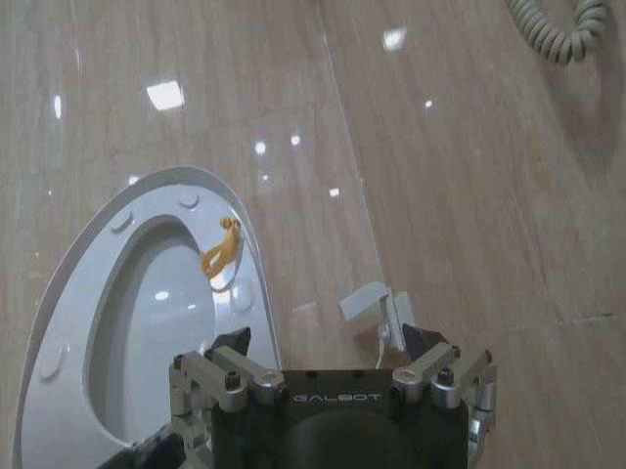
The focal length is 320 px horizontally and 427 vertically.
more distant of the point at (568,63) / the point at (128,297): the point at (128,297)
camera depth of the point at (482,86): 364 millimeters
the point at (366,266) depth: 777 millimeters
